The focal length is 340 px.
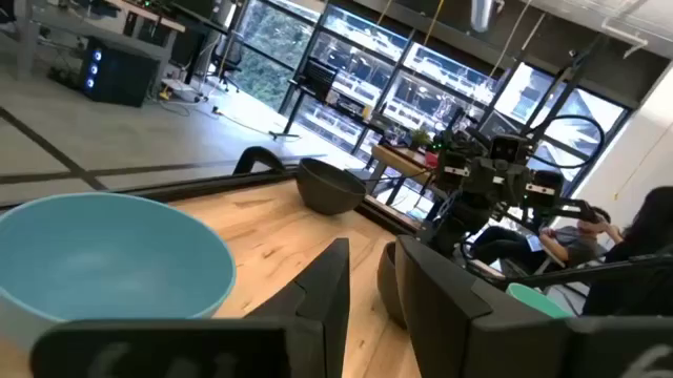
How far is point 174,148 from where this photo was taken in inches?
111.81

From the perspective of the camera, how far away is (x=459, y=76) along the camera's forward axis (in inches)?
182.72

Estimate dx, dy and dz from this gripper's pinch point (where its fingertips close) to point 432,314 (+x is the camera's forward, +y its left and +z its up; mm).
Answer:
(-36, -10, -8)

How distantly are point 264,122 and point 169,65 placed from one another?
1.475 m

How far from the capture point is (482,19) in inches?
178.72

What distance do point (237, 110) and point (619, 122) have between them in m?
5.234

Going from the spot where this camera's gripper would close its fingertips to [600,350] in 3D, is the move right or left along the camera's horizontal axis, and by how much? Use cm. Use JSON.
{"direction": "right", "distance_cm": 1.7}

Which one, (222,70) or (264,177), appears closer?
(264,177)

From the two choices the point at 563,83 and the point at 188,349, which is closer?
the point at 188,349

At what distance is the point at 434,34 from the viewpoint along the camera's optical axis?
4.724 meters

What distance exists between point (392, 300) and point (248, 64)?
565.0cm

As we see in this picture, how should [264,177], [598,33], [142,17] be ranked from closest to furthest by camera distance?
[264,177], [142,17], [598,33]

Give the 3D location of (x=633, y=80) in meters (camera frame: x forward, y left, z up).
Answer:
(4.255, -3.711, 1.414)

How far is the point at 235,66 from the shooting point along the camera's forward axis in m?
5.459

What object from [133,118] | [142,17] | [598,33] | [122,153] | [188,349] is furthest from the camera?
[598,33]

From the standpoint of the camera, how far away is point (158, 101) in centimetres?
377.4

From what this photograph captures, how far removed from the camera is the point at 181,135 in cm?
319.0

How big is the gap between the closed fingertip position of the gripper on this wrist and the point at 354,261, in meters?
0.451

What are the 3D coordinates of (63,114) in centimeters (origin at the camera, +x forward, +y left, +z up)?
(246.7, 202.3, 56.6)

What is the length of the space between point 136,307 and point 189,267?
0.048 meters

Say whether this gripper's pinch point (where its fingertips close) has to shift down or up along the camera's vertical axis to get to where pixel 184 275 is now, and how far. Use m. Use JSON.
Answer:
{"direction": "down", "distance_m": 0.052}

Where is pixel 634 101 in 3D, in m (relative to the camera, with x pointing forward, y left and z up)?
(4.290, -3.755, 1.158)

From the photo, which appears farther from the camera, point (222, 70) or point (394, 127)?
point (222, 70)

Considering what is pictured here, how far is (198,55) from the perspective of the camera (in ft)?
14.365

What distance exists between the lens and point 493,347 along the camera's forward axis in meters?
0.050

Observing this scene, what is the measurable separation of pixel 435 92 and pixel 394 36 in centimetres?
97.7

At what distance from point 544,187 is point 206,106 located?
463.8cm
